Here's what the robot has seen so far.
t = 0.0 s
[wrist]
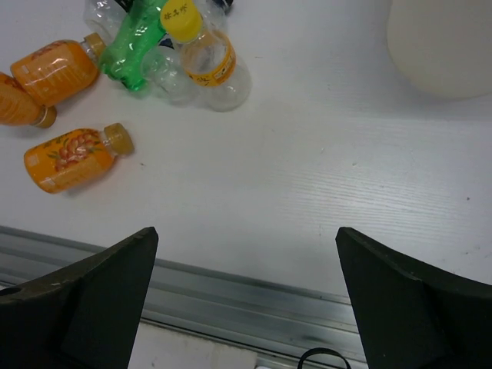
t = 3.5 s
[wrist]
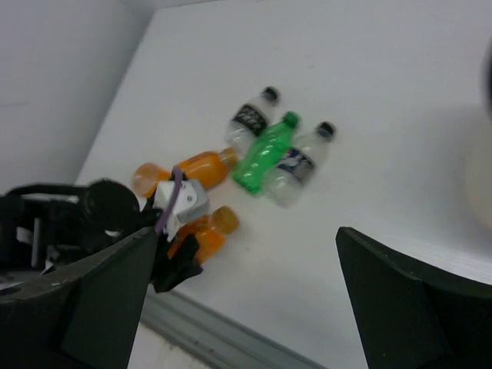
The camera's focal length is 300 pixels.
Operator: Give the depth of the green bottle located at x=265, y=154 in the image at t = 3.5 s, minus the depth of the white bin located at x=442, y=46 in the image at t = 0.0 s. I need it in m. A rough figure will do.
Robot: 0.22 metres
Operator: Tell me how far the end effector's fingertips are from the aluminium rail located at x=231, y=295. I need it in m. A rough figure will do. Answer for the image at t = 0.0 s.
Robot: about 0.23 metres
